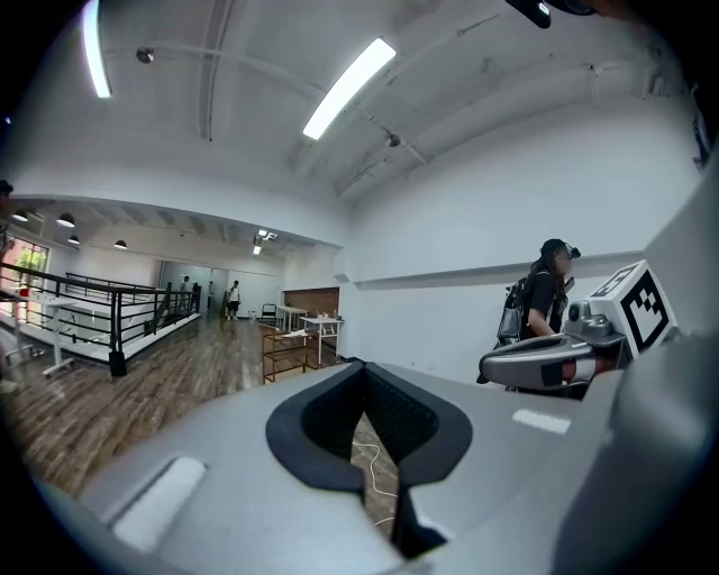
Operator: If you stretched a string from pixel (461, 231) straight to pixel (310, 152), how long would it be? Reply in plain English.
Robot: Around 2.26m, point to point.
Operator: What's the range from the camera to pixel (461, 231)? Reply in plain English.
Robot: It's about 1.65m away.
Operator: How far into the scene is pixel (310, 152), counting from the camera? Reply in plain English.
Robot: I'd estimate 2.01m.
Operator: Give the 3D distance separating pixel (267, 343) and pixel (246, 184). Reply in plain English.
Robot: Roughly 3.33m.
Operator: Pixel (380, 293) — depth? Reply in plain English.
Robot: I'd estimate 2.69m.
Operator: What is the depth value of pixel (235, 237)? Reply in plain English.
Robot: It's 5.06m away.
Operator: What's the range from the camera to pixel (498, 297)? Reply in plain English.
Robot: Its depth is about 1.42m.
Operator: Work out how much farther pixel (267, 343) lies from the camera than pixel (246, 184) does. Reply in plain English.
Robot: It's 1.53m deeper.
